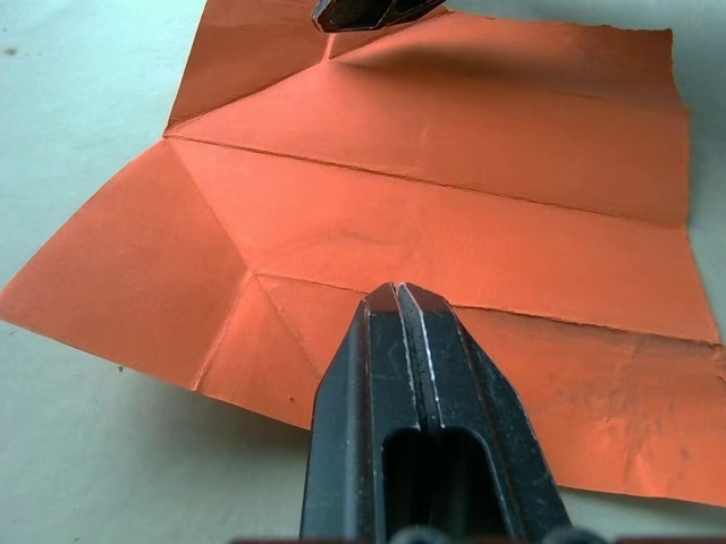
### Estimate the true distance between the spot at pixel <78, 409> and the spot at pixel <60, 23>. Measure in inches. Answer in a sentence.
Taking depth into account, the spot at pixel <78, 409> and the spot at pixel <60, 23> are 5.4 inches apart.

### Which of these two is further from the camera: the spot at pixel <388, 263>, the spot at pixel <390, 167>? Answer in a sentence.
Comparing the spot at pixel <390, 167> and the spot at pixel <388, 263>, the more distant object is the spot at pixel <390, 167>.

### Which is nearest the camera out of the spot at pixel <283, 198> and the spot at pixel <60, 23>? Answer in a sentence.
Between the spot at pixel <283, 198> and the spot at pixel <60, 23>, the lens is nearest to the spot at pixel <283, 198>.

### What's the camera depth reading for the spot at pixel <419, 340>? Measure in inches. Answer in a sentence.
From where the picture was taken, the spot at pixel <419, 340> is about 2.7 inches away.

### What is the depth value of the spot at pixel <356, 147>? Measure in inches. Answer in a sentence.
Measured from the camera, the spot at pixel <356, 147> is 5.1 inches away.

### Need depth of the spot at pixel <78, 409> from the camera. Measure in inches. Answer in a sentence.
The distance from the camera to the spot at pixel <78, 409> is 3.5 inches.

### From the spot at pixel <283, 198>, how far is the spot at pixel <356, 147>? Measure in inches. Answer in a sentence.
Measured point to point, the spot at pixel <283, 198> and the spot at pixel <356, 147> are 1.1 inches apart.

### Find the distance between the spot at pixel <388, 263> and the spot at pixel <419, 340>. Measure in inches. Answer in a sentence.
As the crow flies, the spot at pixel <388, 263> to the spot at pixel <419, 340> is 1.6 inches.

